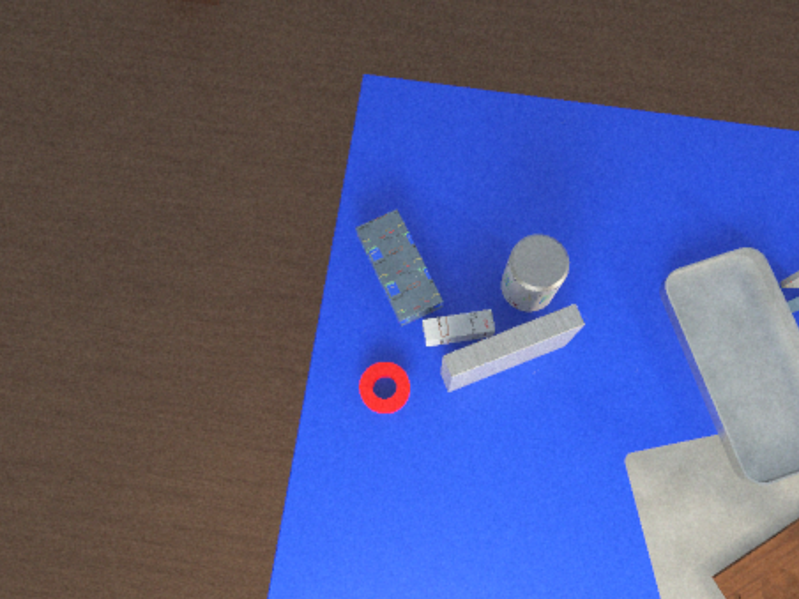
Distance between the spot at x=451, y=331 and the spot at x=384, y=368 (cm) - 10.0 cm
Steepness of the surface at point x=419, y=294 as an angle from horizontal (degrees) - 0°
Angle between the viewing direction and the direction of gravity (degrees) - 15°
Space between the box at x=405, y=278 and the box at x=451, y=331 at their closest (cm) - 1.1 cm
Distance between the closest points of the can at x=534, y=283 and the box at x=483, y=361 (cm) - 3.1 cm
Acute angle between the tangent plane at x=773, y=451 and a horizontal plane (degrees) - 0°
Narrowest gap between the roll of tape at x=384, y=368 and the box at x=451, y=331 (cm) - 4.5 cm
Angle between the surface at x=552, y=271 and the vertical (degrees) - 89°
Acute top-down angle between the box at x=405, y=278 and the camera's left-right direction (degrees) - 65°
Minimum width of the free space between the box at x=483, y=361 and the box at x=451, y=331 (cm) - 2.1 cm
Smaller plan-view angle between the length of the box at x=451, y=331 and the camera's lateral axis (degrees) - 8°
